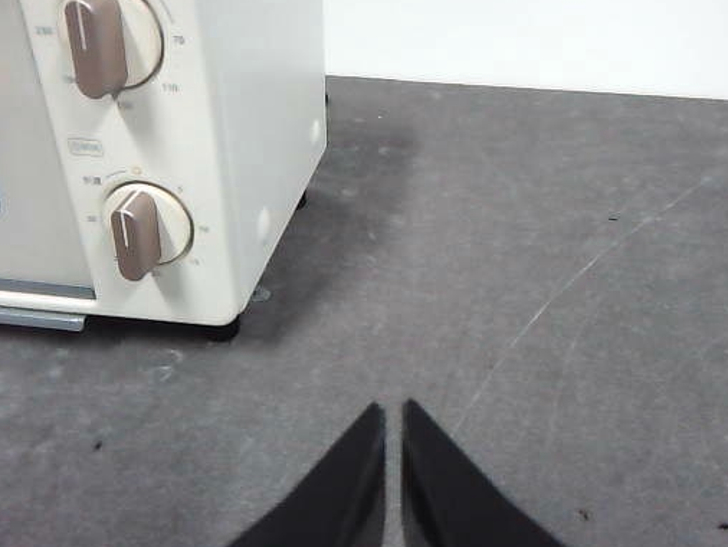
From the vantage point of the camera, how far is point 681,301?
363 millimetres

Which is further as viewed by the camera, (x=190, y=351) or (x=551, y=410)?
(x=190, y=351)

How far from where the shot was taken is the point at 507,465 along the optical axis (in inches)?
10.47

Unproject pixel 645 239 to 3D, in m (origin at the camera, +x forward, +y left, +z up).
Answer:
(0.420, -0.185, 0.022)

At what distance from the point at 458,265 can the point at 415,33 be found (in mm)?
363

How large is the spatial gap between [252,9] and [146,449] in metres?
0.187

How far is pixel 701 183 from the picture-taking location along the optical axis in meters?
0.493

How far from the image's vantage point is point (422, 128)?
0.577m

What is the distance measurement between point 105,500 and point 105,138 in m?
0.137

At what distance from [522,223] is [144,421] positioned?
271mm

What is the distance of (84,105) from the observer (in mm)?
245

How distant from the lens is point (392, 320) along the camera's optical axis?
13.60 inches

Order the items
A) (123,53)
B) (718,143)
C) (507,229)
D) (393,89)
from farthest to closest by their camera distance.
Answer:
(393,89) > (718,143) > (507,229) > (123,53)

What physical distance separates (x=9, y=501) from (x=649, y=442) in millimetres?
257

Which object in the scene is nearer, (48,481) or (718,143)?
(48,481)

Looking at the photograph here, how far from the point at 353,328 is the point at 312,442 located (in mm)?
78

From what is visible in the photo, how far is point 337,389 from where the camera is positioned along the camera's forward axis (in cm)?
30.2

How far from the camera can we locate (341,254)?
15.77 inches

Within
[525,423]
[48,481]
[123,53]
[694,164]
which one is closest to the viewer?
[123,53]

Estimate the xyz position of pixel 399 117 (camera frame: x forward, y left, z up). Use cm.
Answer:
(59.9, -3.3, 14.5)

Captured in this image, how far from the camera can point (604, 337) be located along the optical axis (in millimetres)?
336

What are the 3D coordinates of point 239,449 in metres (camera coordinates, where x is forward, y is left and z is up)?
(0.272, 0.051, -0.073)

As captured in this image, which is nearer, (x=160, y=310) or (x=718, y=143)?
(x=160, y=310)
